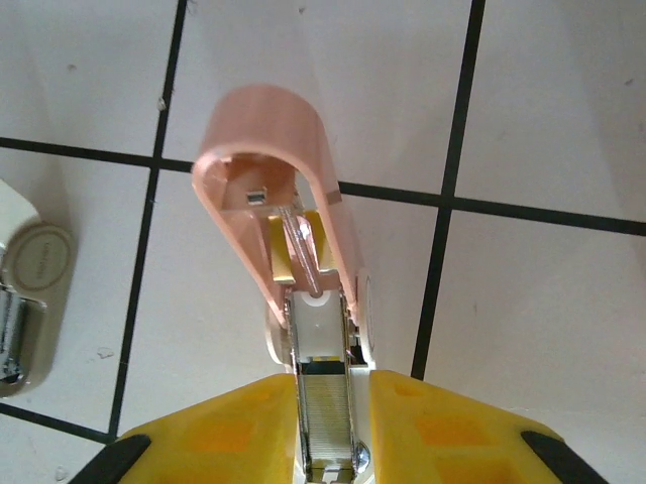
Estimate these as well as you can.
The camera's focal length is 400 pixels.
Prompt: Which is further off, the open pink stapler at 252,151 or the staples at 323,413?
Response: the staples

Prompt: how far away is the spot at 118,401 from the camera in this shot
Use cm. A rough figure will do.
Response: 14 cm

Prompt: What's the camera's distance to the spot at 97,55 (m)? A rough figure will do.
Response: 0.15 m

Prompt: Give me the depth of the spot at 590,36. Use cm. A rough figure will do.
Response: 11 cm

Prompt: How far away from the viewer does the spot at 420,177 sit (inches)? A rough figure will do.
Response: 5 in

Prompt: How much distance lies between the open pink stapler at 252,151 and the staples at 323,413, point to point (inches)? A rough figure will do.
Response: 3 in

